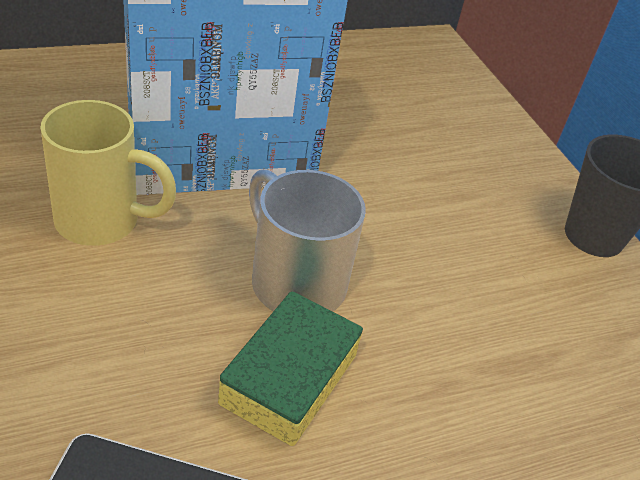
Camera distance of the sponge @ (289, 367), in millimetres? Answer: Approximately 525 millimeters
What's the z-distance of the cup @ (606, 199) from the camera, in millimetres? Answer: Approximately 653 millimeters
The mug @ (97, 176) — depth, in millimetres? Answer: Approximately 580 millimeters
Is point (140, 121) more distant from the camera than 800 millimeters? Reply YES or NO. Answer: NO
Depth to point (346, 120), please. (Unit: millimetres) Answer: Approximately 803 millimeters
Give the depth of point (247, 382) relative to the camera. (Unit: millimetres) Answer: Approximately 512 millimeters
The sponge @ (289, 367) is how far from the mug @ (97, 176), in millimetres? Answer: Approximately 206 millimeters
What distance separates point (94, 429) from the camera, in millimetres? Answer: Approximately 509 millimeters
